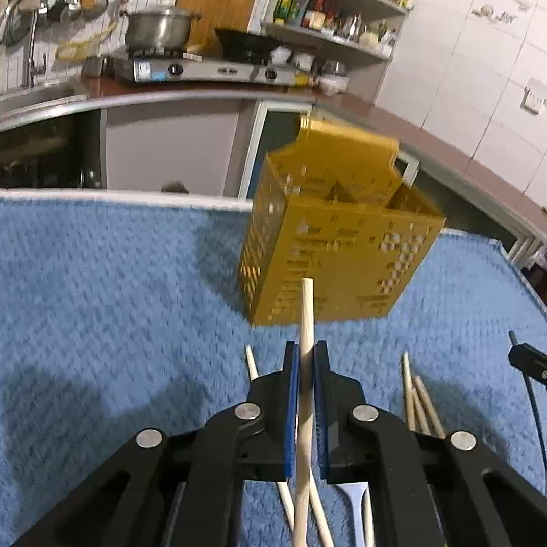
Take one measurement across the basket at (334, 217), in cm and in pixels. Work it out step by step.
Physical size ≈ 18.1 cm
Edges: (322, 321), (368, 131)
Size in pixels = √((368 - 322)² + (321 - 131)²) = 195 px
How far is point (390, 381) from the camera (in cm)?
27.1
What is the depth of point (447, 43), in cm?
119.6
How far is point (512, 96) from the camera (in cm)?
110.7
